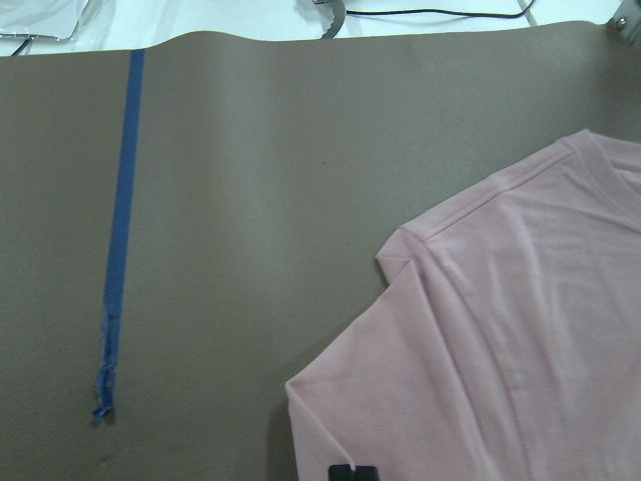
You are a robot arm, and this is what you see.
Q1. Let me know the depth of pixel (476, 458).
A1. 21.4 centimeters

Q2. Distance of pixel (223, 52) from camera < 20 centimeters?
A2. no

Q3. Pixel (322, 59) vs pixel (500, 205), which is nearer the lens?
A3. pixel (500, 205)

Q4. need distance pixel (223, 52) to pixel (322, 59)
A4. 7.1 centimeters

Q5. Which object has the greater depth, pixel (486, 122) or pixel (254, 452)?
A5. pixel (486, 122)

